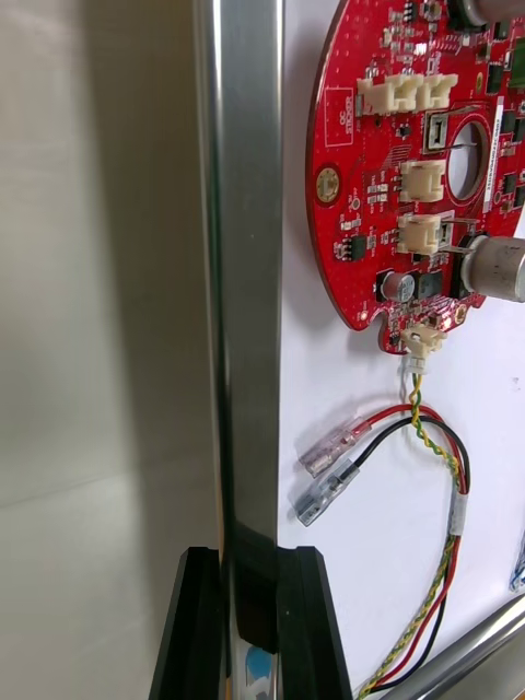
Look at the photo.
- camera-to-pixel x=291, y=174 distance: 112 millimeters.
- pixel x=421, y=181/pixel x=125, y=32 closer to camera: Pixel x=125, y=32.
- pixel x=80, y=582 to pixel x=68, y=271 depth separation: 27 millimeters.
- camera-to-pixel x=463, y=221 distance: 134 millimeters.
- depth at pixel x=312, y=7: 101 millimeters.
